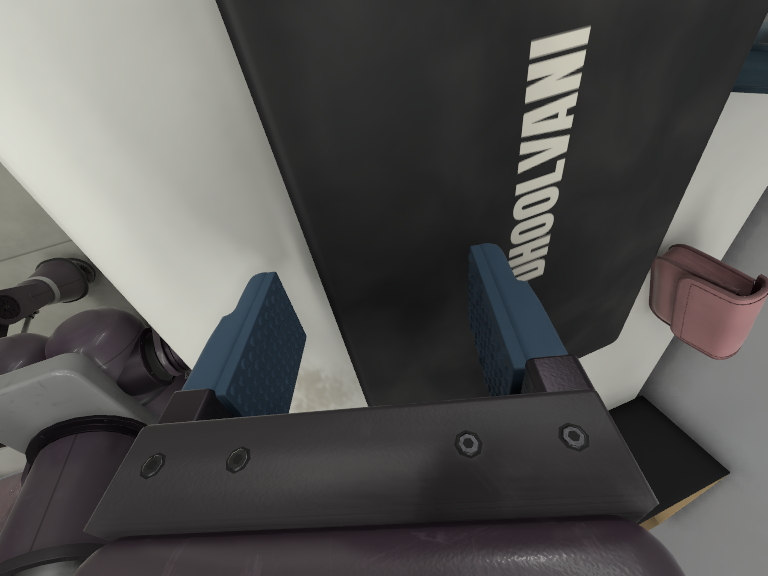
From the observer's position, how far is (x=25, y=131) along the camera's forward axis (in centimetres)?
10.2

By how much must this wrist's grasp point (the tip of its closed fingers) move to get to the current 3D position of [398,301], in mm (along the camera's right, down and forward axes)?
(9, 3, 19)

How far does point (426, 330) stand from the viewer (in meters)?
0.170

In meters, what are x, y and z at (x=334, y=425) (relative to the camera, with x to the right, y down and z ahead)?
(-0.010, 0.027, 0.065)

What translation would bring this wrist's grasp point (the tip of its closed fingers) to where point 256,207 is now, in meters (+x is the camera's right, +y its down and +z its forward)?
(-0.052, -0.037, 0.008)

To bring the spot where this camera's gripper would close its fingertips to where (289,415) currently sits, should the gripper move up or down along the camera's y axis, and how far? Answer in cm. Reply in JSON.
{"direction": "down", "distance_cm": 2.3}

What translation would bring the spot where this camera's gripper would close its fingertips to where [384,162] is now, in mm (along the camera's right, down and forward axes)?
(2, -46, -21)

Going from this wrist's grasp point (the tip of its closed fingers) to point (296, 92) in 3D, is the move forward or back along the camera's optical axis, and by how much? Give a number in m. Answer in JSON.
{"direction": "back", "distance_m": 0.041}

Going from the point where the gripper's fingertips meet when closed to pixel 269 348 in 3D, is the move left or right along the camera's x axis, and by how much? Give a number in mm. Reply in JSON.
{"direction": "left", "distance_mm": 36}

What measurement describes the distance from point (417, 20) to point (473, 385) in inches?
7.76

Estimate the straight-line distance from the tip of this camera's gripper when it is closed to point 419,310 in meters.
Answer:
0.035

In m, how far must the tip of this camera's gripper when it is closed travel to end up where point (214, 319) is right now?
0.089

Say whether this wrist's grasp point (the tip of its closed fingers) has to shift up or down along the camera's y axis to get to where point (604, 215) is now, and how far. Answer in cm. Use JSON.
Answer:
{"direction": "up", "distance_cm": 4.0}

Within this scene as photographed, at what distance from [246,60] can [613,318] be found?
0.262m

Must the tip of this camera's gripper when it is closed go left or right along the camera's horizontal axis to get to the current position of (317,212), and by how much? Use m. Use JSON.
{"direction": "left", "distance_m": 0.021}

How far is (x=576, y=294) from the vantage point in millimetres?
199

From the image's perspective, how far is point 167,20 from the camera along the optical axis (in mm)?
99

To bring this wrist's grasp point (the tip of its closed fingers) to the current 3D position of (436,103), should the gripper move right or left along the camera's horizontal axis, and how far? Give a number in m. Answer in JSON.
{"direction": "right", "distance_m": 0.019}

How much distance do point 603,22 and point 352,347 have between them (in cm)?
15.4

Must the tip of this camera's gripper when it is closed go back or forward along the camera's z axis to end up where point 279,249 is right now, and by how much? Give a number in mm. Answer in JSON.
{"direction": "forward", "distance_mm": 22}
